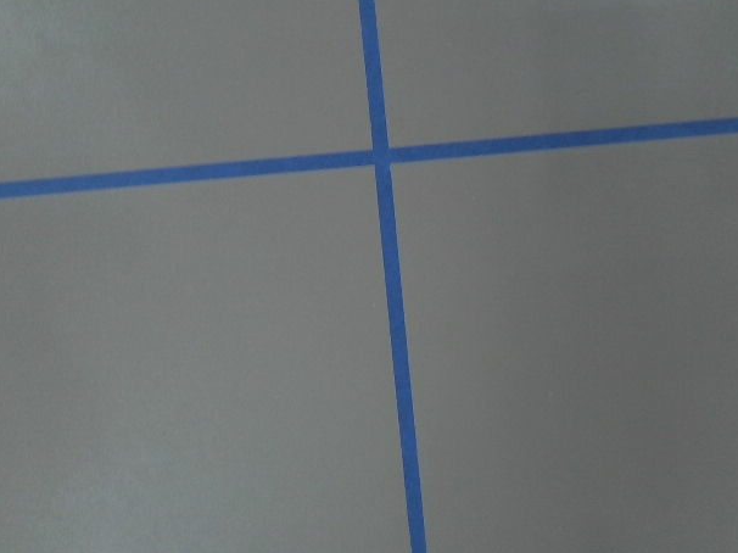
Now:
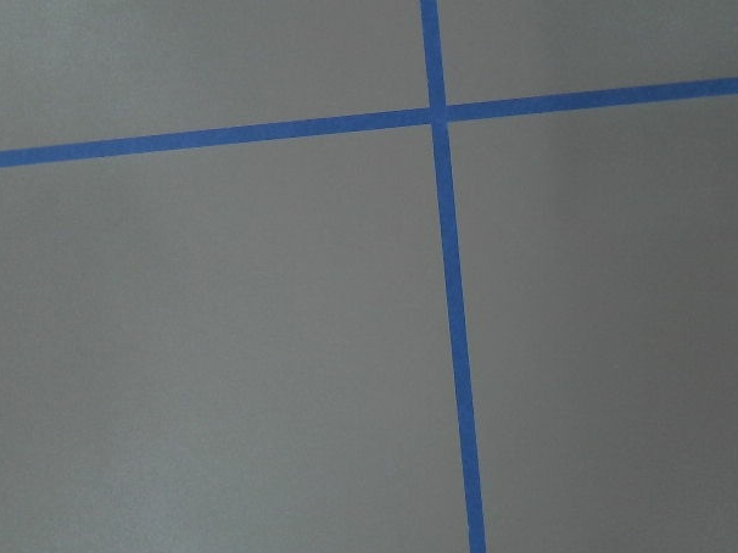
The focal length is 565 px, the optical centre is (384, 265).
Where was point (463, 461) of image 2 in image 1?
[406, 489]
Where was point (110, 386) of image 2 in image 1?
[58, 420]
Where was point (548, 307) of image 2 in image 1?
[487, 340]
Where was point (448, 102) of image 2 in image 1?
[391, 145]
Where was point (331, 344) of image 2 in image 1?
[278, 377]
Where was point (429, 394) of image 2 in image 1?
[373, 424]
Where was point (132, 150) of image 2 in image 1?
[81, 188]
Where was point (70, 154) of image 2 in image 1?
[19, 191]
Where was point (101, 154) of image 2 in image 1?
[51, 191]
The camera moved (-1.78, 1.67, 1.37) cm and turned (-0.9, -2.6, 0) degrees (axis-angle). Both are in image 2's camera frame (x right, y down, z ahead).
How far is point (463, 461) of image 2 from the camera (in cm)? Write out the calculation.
Match in image 1: (406, 489)
Lens distortion: small
Corrected for the turn = (406, 489) rotated by (0.9, 2.6, 0) degrees = (432, 479)
Disparity in x = 432 − 463 = -31 px
Pixels from centre = 432 − 384 = 48 px
Depth = (focal length × move right − pixels from centre × move ahead) ÷ disparity = (565 × (-1.78) − 48 × 1.37) ÷ (-31) = (-1005.7 − 65.76) ÷ (-31) = -1071.46 ÷ (-31) = 34.6 cm
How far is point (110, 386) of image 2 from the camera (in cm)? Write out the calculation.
Match in image 1: (58, 420)
Lens distortion: small
Corrected for the turn = (58, 420) rotated by (0.9, 2.6, 0) degrees = (93, 407)
Disparity in y = 407 − 386 = 21 px
Pixels from centre = 407 − 265 = 142 px
Depth = (focal length × move down − pixels from centre × move ahead) ÷ disparity = (565 × 1.67 − 142 × 1.37) ÷ 21 = (943.55 − 194.54) ÷ 21 = 749.01 ÷ 21 = 35.7 cm
